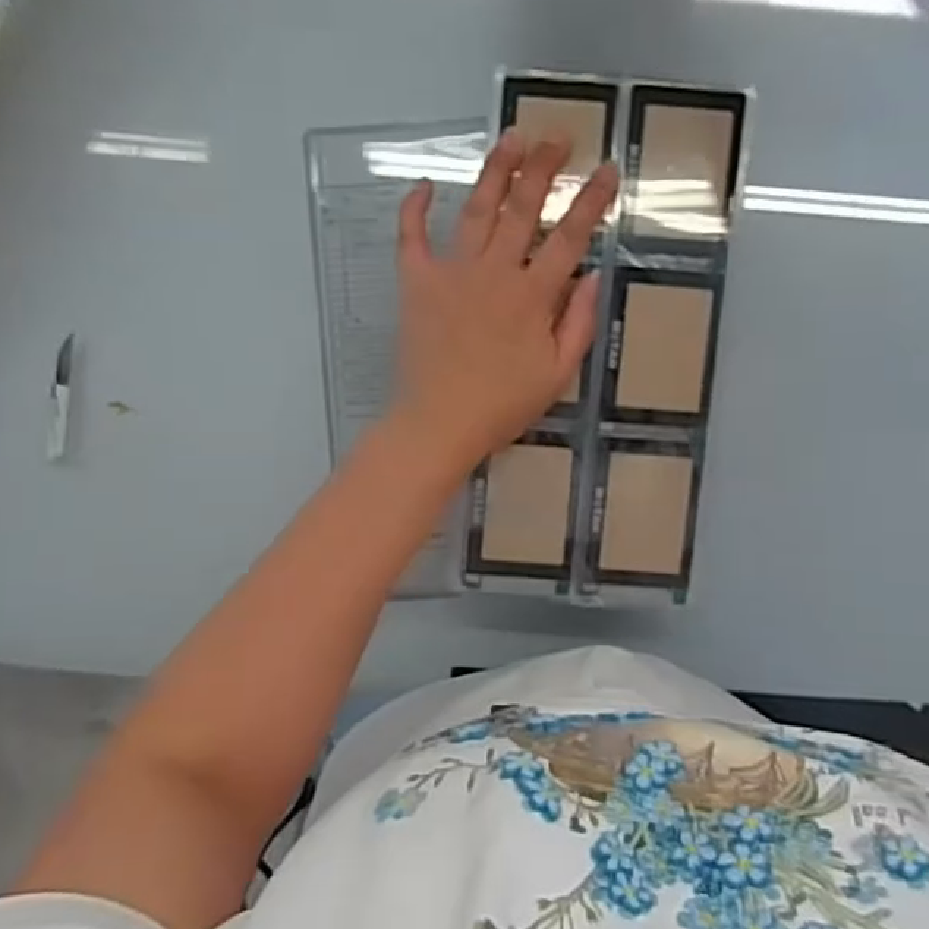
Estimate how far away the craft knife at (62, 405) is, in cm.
57.5
